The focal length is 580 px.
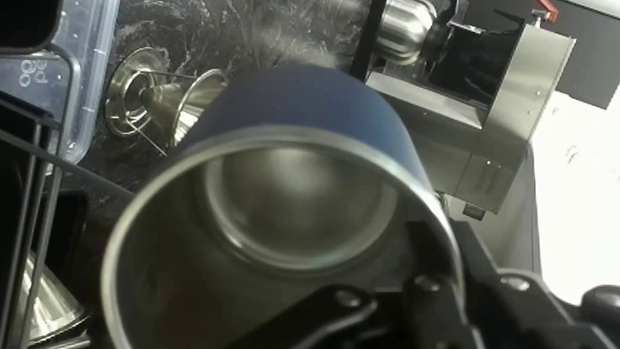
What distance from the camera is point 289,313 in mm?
115

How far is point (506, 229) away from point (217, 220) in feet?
4.225

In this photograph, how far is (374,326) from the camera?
4.67 inches

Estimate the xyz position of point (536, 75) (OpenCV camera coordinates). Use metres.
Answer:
(0.523, -0.228, 1.312)

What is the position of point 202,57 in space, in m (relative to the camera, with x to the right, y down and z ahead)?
(-0.132, -0.144, 0.725)

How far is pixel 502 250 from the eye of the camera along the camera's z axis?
1.366 meters

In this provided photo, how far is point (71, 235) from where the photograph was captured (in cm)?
54.6

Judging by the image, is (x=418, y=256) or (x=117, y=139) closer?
(x=418, y=256)

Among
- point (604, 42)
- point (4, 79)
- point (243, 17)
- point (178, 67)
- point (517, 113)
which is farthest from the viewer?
point (604, 42)

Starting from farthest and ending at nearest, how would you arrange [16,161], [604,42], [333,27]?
[604,42], [333,27], [16,161]

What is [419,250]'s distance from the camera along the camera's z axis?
0.149m

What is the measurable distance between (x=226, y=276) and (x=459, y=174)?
1.248 m

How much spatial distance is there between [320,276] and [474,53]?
4.338 ft

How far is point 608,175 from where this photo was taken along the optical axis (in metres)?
1.188

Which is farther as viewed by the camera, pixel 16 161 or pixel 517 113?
pixel 517 113

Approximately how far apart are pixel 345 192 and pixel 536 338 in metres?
0.125

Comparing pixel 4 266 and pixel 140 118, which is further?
pixel 140 118

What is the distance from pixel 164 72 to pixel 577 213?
0.639 metres

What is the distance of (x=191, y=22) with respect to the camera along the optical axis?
66.7cm

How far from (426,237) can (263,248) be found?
8.2 cm

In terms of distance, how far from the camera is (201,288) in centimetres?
19.4

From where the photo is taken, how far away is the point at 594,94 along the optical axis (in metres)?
3.216

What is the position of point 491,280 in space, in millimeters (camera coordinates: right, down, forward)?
(42, 24, 130)
